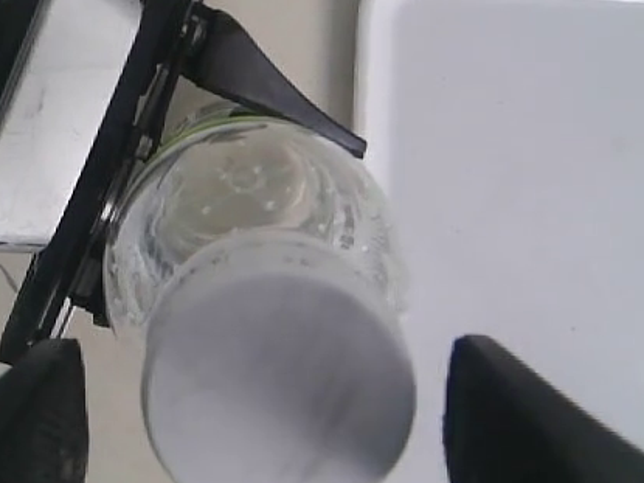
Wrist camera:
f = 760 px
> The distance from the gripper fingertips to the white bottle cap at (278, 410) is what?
The fingertips are 14 millimeters from the white bottle cap at (278, 410).
